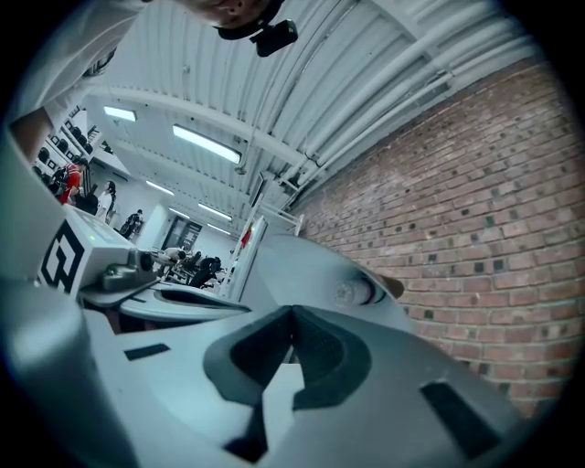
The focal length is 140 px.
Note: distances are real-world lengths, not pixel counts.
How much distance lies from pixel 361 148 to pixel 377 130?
0.255 m

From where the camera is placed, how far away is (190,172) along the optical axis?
289.8cm

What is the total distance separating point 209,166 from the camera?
8.885ft

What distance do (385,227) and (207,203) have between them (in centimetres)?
473.2

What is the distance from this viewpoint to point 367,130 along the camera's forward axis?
38.14 inches

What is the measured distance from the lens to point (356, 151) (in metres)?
1.296

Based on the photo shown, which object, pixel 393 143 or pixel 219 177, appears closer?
pixel 393 143

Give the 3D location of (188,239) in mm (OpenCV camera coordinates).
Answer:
(-4108, 183, 4713)

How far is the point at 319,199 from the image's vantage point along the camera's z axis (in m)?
1.724

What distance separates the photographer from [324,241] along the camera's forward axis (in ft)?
4.122

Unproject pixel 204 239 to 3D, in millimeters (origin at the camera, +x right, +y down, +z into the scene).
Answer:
(-3174, 199, 4464)

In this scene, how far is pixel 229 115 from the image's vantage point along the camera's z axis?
1503 mm

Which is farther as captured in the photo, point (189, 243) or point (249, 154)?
point (189, 243)

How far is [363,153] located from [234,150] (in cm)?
163.8

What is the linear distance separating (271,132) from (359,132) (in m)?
1.240

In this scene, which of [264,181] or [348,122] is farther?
[264,181]

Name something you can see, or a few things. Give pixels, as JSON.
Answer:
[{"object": "shade", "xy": [301, 266]}]

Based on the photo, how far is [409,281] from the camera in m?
0.503
